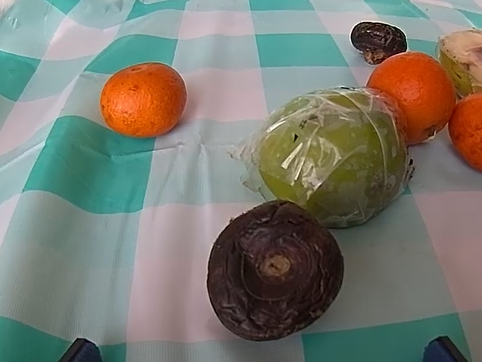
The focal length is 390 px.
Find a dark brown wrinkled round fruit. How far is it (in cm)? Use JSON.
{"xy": [277, 266], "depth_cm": 11.0}
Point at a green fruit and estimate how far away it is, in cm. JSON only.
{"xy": [332, 152], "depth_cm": 13.0}
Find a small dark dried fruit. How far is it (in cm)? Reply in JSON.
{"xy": [374, 39], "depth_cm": 21.1}
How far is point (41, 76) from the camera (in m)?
0.23
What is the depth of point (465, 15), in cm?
32.5
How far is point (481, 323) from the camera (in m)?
0.12
